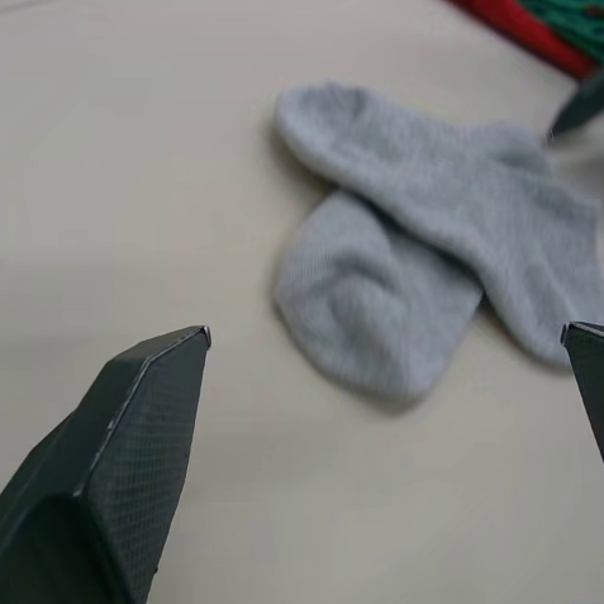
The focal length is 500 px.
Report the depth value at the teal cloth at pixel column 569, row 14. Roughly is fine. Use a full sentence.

Looking through the camera, the teal cloth at pixel column 569, row 14 is about 37 centimetres away.

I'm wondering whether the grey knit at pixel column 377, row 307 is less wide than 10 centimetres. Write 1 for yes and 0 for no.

1

